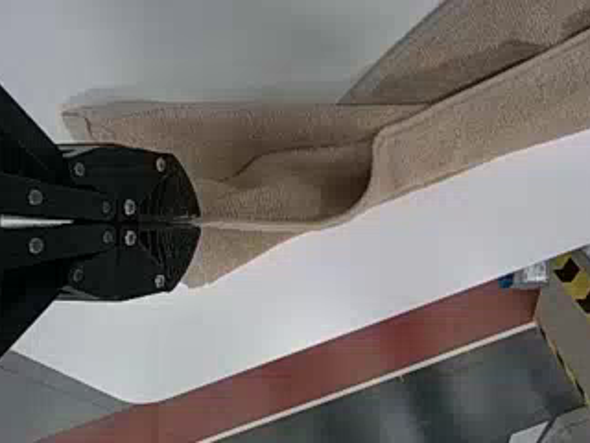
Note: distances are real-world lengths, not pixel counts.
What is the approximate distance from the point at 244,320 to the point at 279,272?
0.08 metres

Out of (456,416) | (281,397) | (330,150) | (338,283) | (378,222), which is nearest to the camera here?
(330,150)

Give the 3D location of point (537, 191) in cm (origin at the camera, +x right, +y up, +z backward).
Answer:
(24.1, 3.0, -37.5)

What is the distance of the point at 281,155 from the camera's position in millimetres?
288

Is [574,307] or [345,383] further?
[345,383]

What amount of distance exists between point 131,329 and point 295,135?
0.26 meters

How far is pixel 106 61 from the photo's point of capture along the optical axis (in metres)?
0.24

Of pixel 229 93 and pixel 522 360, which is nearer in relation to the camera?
pixel 229 93

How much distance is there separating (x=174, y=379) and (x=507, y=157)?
1.447 feet

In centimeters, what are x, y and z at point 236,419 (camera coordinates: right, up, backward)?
(-39.5, -136.9, -280.5)

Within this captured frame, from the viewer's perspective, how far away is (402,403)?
130.72 inches

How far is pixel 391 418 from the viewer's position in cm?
354.1

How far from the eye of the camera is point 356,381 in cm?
273.7

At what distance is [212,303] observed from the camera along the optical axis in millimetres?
402

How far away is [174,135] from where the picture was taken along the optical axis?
27.0 centimetres

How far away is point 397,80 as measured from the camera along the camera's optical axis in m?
0.27

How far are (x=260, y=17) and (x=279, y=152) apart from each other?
0.288ft

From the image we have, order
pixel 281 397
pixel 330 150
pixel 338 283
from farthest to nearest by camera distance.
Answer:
pixel 281 397 → pixel 338 283 → pixel 330 150

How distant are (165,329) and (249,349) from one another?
0.11 m

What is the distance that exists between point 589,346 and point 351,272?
2.21 m

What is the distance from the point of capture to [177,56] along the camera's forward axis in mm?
242

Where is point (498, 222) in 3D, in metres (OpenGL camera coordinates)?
(0.212, -0.001, -0.398)

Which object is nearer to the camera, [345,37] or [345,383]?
[345,37]
